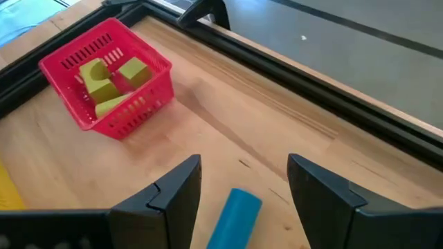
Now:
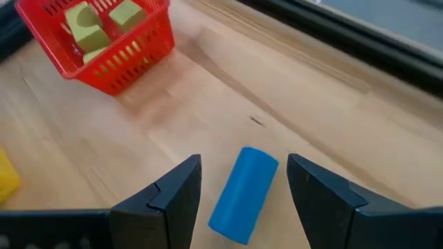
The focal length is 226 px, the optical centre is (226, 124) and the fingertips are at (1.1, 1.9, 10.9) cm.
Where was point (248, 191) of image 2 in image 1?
[237, 227]
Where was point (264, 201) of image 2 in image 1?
[250, 235]
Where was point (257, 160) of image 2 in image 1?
[244, 200]
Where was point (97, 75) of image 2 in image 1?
[109, 125]
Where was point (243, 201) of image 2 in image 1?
[233, 236]
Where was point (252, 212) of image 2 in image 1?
[240, 244]
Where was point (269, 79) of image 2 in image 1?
[255, 127]
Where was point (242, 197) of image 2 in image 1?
[232, 232]
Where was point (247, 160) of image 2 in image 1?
[236, 200]
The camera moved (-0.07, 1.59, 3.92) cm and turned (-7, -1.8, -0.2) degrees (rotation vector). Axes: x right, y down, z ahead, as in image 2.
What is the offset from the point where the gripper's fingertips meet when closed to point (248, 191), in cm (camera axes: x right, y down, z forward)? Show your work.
Match in image 1: (237, 227)
Lens distortion: small
With the camera's turn undone = (237, 227) rotated by (7, 1.8, 0.2) degrees = (243, 195)
Shift in x = 243 - 248 = -5 px, too small to triangulate
Estimated depth ≈ 15.9 cm
Right of the camera = (x - centre x) * depth / focal length = (248 - 226) * 15.9 / 226 = 1.5 cm
Down from the camera = (y - centre y) * depth / focal length = (191 - 124) * 15.9 / 226 = 4.7 cm
From the fingertips = (right, down, depth) - fingertips = (1.5, 4.7, 15.9) - (1.1, 1.9, 10.9) = (0.4, 2.8, 5.0) cm
Is that point where the fingertips would close? no
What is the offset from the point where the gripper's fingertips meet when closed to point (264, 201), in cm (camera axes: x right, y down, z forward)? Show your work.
Match in image 1: (250, 235)
Lens distortion: small
With the camera's turn undone = (250, 235) rotated by (7, 1.8, 0.2) degrees = (256, 203)
Shift in x = 256 - 264 = -8 px, too small to triangulate
Estimated depth ≈ 17.8 cm
Right of the camera = (x - centre x) * depth / focal length = (264 - 226) * 17.8 / 226 = 3.0 cm
Down from the camera = (y - centre y) * depth / focal length = (201 - 124) * 17.8 / 226 = 6.1 cm
From the fingertips = (right, down, depth) - fingertips = (3.0, 6.1, 17.8) - (1.1, 1.9, 10.9) = (1.9, 4.2, 6.9) cm
Is that point where the fingertips would close? no
